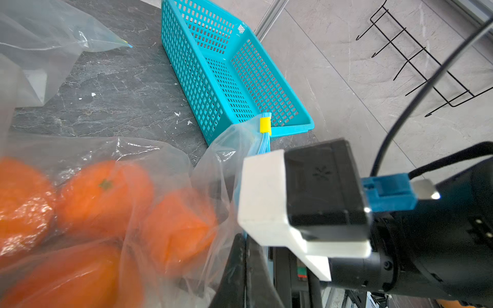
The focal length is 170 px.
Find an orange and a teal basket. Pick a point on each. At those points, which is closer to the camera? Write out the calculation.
Orange: at (112, 187), depth ≈ 16.3 cm
Teal basket: at (235, 86), depth ≈ 48.0 cm
Depths: 16.3 < 48.0
Closer to the camera: orange
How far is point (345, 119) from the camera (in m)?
0.64
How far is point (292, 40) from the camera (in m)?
0.71
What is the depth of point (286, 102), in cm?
42.1
